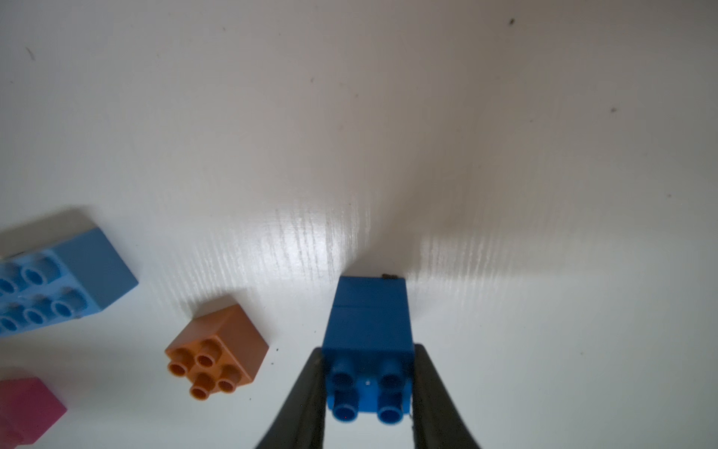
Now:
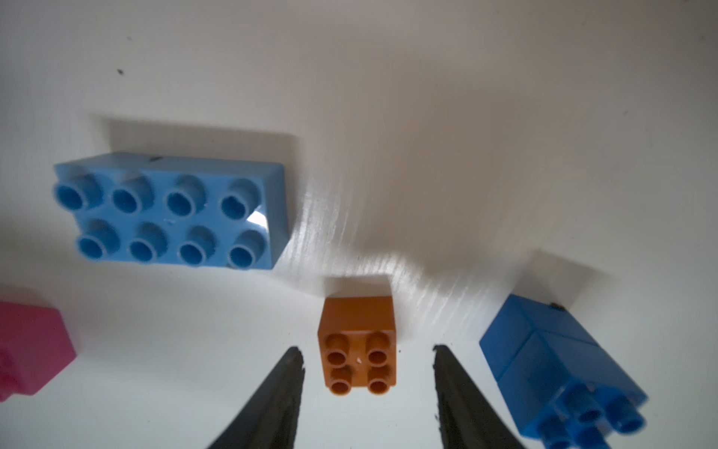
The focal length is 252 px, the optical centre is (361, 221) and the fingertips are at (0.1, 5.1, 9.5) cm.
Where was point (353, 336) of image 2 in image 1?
[192, 347]
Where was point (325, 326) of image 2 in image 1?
[173, 344]
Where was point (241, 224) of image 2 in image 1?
[58, 285]
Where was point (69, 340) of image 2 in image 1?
[56, 398]
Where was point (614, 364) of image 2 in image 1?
[396, 325]
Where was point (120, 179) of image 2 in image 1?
out of view
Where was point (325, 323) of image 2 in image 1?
[175, 342]
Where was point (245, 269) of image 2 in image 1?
[77, 317]
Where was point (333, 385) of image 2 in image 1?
[193, 392]
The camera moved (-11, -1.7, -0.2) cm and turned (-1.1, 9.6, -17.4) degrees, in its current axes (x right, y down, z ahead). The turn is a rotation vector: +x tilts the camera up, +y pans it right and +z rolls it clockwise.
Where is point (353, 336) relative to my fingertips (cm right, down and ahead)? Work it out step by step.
Same point in image 1: (192, 347)
Lens distortion: small
Without the rotation = (192, 347) rotated by (1.1, -9.6, 17.4) degrees = (88, 289)
Shift in x = 88 - 353 = -265 px
Pixels from centre = 88 - 361 = -273 px
Depth = (focal length × move right - pixels from centre × move ahead) / shift = (252 × (-11) - (-273) × (-0.2)) / (-265) = (-2772 - 54.6) / (-265) = -2826.6 / (-265) = 10.7 cm
Right of the camera ≈ -0.4 cm
Down from the camera ≈ 4.5 cm
Offset = (right, down, depth) - fingertips = (-0.4, 4.5, 10.7) - (0.1, 5.1, 9.5) = (-0.5, -0.6, 1.2) cm
Is that point where the fingertips would close? maybe
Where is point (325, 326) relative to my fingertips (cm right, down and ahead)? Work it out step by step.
Same point in image 1: (173, 344)
Lens distortion: small
Without the rotation = (173, 344) rotated by (1.1, -9.6, 17.4) degrees = (65, 280)
Shift in x = 65 - 325 = -260 px
Pixels from centre = 65 - 361 = -296 px
Depth = (focal length × move right - pixels from centre × move ahead) / shift = (252 × (-11) - (-296) × (-0.2)) / (-260) = (-2772 - 59.2) / (-260) = -2831.2 / (-260) = 10.9 cm
Right of the camera ≈ -1.6 cm
Down from the camera ≈ 4.3 cm
Offset = (right, down, depth) - fingertips = (-1.6, 4.3, 10.9) - (0.1, 5.1, 9.5) = (-1.7, -0.8, 1.4) cm
Is that point where the fingertips would close? no
